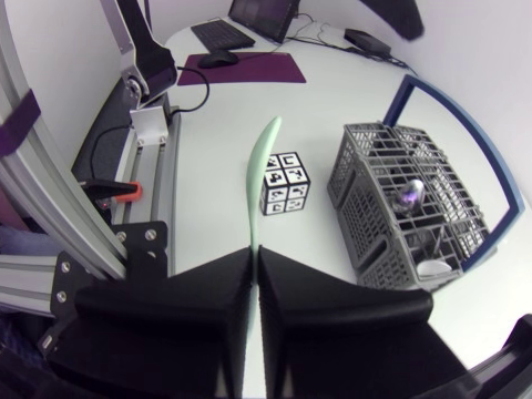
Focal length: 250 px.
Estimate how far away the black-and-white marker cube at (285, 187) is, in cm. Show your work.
Physical size ~ 8.5 cm
Endpoints: (281, 211), (292, 151)
Size in pixels = sqrt((292 - 281)**2 + (211 - 151)**2) = 61 px
Depth = focal length * physical size / size in pixels = 250 * 8.5 / 61 = 34.8 cm
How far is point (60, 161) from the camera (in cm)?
11.6
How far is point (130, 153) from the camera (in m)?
0.376
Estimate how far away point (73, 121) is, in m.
1.396
